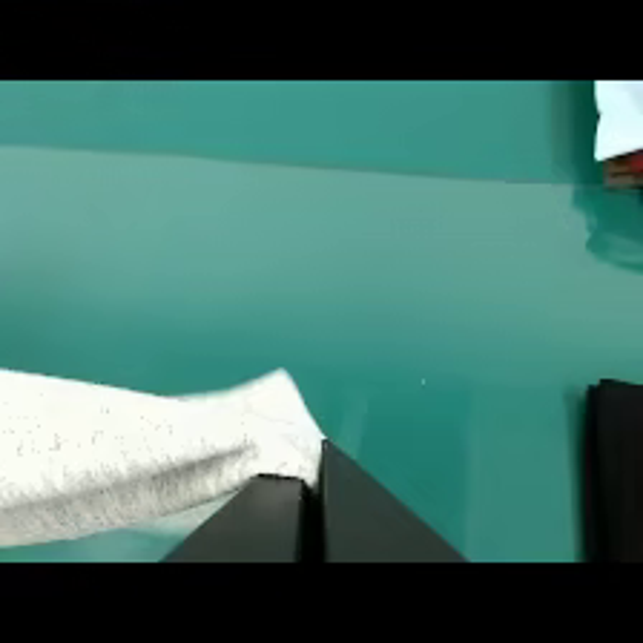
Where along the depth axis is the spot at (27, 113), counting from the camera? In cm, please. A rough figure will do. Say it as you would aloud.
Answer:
seventy-seven centimetres
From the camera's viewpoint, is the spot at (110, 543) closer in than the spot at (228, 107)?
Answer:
yes
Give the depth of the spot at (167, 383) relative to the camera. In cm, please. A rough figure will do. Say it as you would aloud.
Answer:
sixty-four centimetres
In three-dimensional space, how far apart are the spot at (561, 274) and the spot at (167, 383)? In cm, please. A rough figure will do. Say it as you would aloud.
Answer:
forty-one centimetres
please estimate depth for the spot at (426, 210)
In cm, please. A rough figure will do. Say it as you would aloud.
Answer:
seventy-one centimetres
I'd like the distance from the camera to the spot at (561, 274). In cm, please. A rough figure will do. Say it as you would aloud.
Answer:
sixty-seven centimetres
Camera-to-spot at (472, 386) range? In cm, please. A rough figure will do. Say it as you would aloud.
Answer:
sixty-two centimetres
